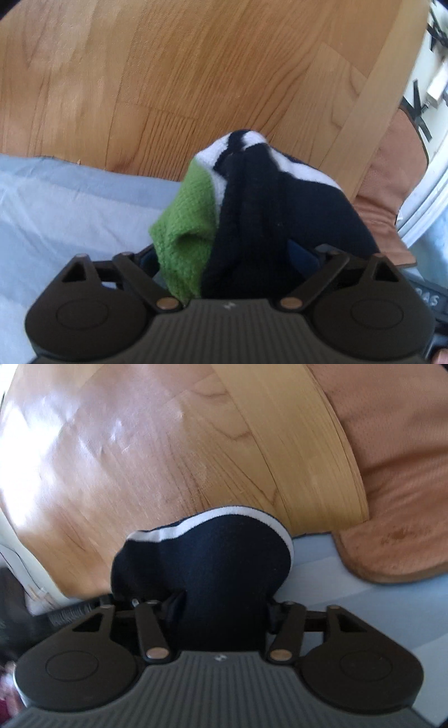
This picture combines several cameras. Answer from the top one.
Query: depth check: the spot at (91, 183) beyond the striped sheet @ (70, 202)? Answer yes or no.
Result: yes
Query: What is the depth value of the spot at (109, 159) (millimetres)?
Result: Maybe 216 millimetres.
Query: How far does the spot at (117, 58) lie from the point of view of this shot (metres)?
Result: 0.156 metres, roughly.
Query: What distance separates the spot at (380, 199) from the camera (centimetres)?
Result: Close to 37.5 centimetres.
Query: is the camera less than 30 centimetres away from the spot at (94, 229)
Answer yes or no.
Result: yes
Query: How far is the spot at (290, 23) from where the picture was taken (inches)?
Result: 6.5 inches.
